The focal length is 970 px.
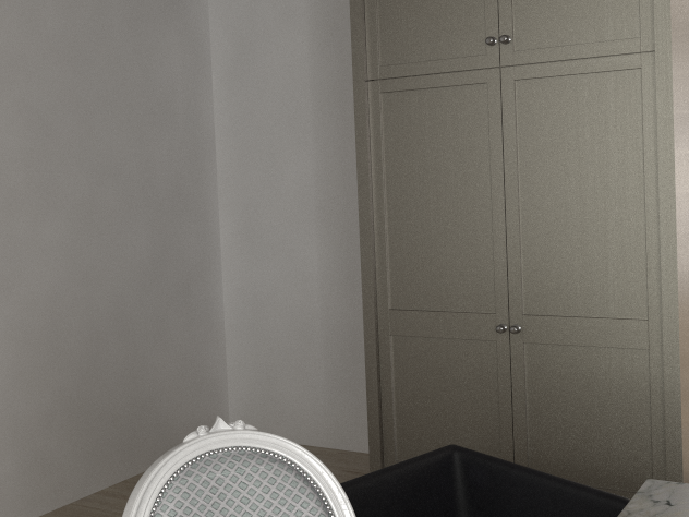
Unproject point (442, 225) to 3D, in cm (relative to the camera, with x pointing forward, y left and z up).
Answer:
(325, -33, 11)

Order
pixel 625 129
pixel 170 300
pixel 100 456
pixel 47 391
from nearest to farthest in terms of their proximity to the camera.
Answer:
pixel 625 129 → pixel 47 391 → pixel 100 456 → pixel 170 300

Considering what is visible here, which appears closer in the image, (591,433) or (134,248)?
(591,433)

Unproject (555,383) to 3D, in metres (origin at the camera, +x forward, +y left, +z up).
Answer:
(3.12, -0.67, -0.39)

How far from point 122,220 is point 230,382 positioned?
1004mm

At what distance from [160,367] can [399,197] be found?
4.41 feet

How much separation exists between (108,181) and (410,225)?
1230mm

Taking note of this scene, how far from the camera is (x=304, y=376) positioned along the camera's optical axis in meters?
4.20

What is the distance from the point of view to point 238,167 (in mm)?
4264

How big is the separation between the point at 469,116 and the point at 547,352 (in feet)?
2.63

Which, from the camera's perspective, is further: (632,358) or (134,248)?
(134,248)

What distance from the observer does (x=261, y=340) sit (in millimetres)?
4293

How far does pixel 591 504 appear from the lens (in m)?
1.83

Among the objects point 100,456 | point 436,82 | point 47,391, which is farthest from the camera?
point 100,456

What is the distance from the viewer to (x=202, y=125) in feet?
13.9

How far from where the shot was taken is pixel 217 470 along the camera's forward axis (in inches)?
53.6

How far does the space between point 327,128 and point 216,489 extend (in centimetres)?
281

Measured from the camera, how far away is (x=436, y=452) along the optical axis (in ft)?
6.65

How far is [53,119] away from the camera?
3470 millimetres

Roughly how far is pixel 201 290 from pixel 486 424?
153 cm

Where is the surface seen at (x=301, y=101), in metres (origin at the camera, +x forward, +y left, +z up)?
(4.07, 0.18, 0.66)

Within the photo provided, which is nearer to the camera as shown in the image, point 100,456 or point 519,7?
point 519,7

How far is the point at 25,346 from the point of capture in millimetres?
3372
